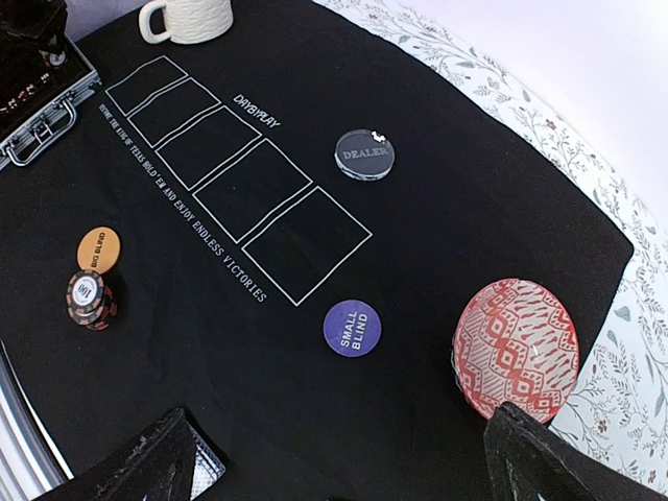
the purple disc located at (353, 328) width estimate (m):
0.05
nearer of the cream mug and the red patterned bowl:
red patterned bowl
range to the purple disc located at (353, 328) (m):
0.28
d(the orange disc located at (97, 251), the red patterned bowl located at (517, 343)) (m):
0.39
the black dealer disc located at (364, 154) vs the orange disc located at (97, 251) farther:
black dealer disc
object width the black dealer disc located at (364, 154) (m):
0.06
